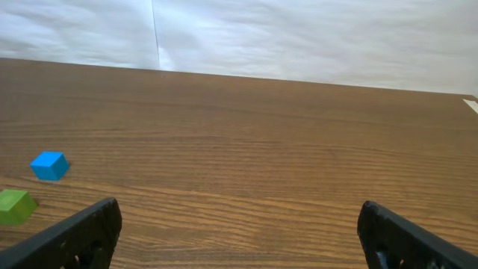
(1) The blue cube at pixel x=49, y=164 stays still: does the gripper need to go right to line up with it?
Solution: No.
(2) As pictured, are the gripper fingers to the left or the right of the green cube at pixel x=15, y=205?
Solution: right
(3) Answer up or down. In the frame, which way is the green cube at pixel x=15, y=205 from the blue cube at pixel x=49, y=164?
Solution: down
